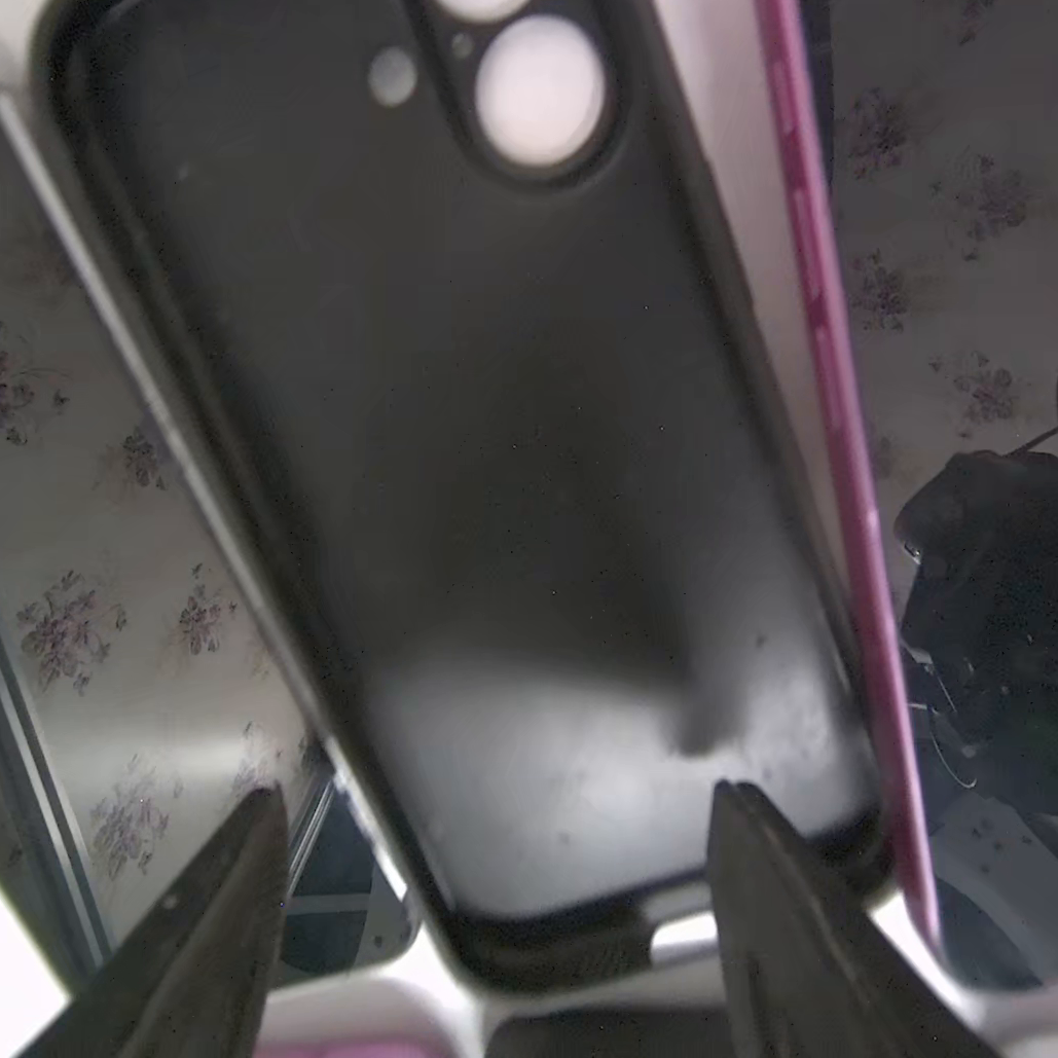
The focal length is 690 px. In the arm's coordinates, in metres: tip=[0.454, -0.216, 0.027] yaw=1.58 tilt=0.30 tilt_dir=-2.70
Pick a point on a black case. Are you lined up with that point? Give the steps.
Black case: pixel (472, 422)
Going straight down, the gripper lands at: (510, 758)
Offset right in the image ~ -0.005 m
Offset up in the image ~ 0.051 m
Image right, in the arm's axes = (cos(yaw), sin(yaw)) = (cos(1.58), sin(1.58)) = (-0.009, 1.000)
Image up, in the arm's axes = (-sin(yaw), cos(yaw)) = (-1.000, -0.009)
Move = offset right * image right + offset up * image up = -0.005 * (-0.009, 1.000) + 0.051 * (-1.000, -0.009) = (-0.051, -0.005) m
Goal = tip + move = (0.454, -0.216) + (-0.051, -0.005) = (0.403, -0.221) m
Distance to move = sqrt((-0.051)**2 + (-0.005)**2) = 0.051 m
Lined up (within 0.02 m)? 0.051 >= 0.02, so no
